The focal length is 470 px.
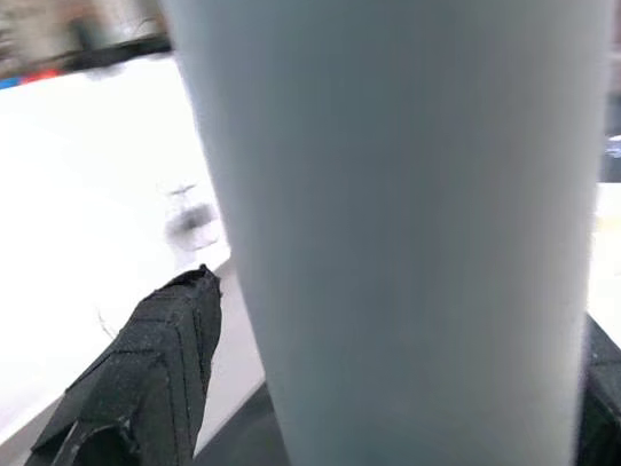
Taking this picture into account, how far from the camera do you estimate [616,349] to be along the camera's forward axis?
70mm

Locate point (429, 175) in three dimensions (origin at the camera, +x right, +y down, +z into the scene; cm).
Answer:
(1.2, -0.6, 4.8)

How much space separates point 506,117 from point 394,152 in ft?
0.039

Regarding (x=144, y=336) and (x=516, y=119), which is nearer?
(x=516, y=119)

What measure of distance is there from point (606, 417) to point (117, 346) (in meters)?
0.069

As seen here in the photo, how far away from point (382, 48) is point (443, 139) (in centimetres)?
1.1

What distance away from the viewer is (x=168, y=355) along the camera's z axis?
70 millimetres

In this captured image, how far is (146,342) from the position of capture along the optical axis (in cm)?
6.9

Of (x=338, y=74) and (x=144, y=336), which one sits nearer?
(x=338, y=74)

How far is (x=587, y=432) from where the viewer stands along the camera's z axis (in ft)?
0.208

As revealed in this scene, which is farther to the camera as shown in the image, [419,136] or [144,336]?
[144,336]

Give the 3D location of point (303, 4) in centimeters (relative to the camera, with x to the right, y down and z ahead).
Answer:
(-0.1, -2.3, 4.5)

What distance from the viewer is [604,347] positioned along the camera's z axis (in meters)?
0.070

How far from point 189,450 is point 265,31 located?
6.7 centimetres

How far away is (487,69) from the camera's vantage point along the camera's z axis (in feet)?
0.150

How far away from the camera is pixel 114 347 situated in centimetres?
7.0

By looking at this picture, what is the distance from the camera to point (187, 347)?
3.10 inches
